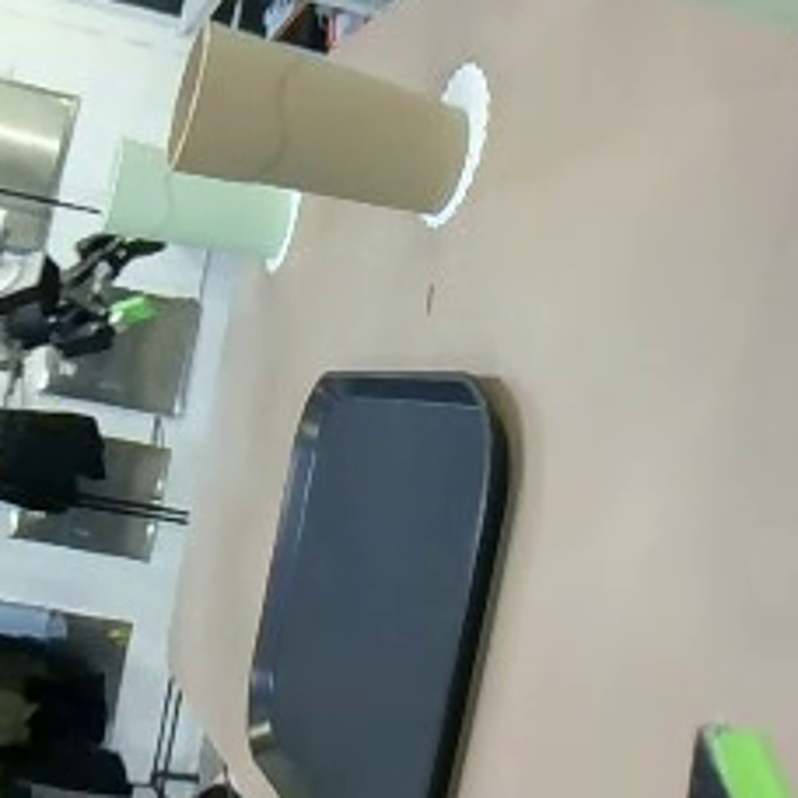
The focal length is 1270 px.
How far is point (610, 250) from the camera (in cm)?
51.1
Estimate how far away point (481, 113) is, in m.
0.68
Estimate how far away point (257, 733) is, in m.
0.83
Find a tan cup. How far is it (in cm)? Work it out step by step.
Pixel: (267, 113)
Opposite edges: (306, 191), (337, 65)
Size in pixels = √((337 − 306)² + (191 − 65)²) = 130 px
Actual size ≈ 7.1 cm
Depth = focal length × actual size / size in pixels = 1270 × 7.1 / 130 = 69.4 cm
